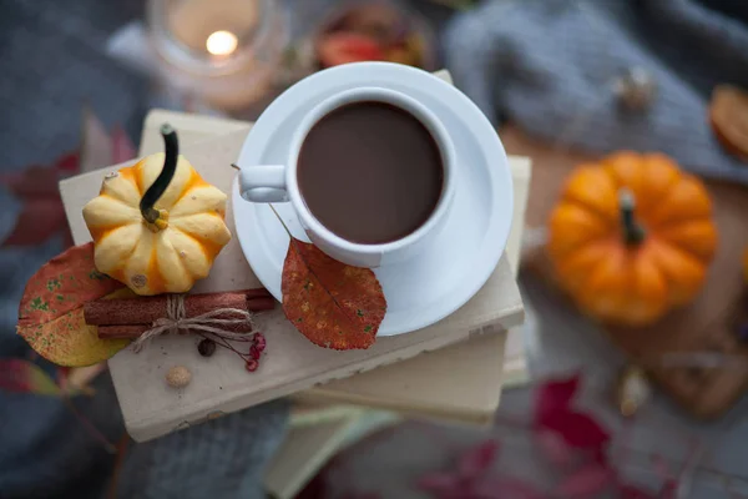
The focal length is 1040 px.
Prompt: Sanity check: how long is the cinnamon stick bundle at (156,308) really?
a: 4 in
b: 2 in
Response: a

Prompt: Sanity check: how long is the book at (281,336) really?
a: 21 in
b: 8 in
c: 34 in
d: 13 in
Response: b

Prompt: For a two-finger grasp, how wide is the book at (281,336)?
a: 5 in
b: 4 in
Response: a

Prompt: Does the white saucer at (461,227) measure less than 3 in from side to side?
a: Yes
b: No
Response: b

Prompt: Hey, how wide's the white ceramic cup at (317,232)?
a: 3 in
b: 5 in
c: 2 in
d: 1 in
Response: a

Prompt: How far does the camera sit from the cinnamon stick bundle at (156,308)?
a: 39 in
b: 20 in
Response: b

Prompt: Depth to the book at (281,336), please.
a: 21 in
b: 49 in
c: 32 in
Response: a

